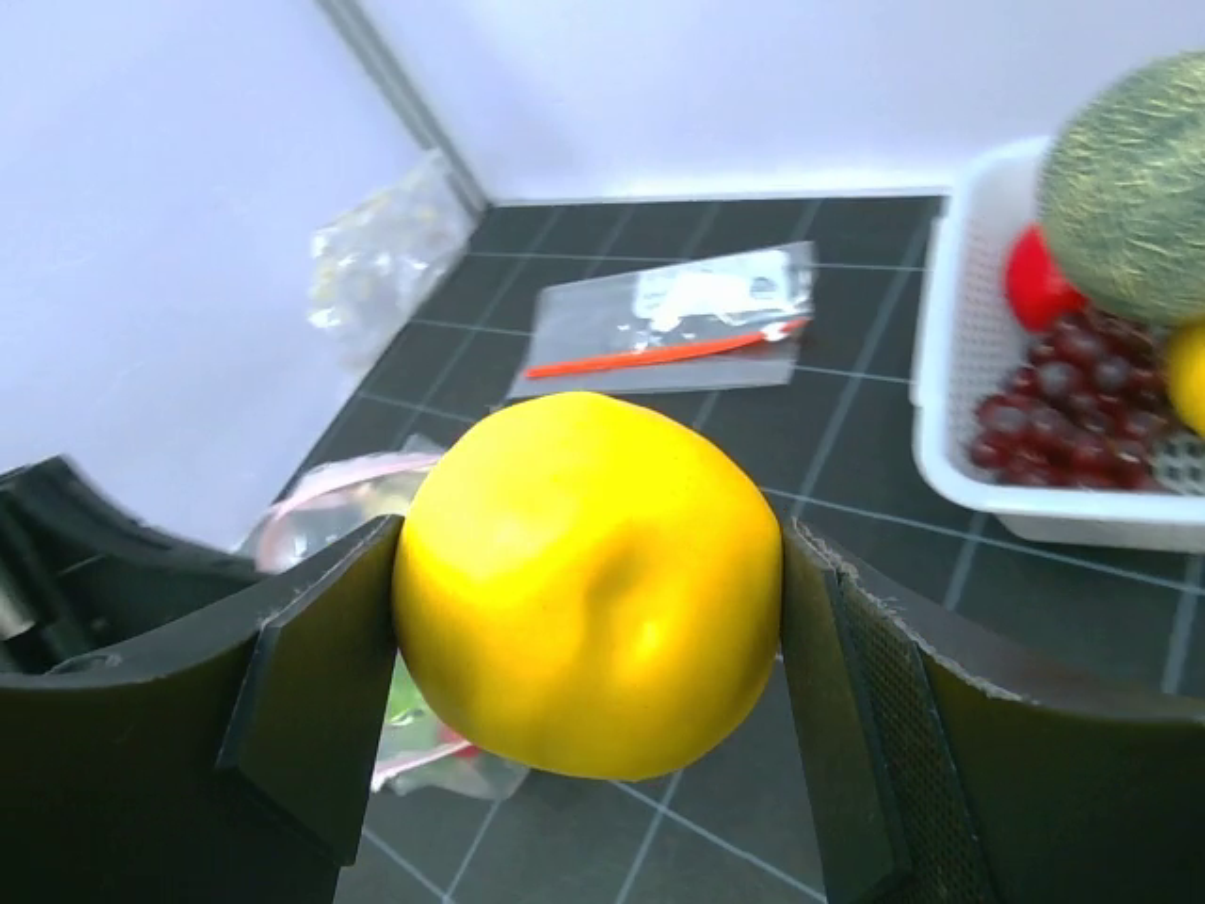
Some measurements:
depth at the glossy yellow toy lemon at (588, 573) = 0.112 m
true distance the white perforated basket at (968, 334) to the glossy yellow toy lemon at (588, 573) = 0.375 m
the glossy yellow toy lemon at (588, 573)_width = 0.067 m
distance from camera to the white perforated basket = 0.413 m
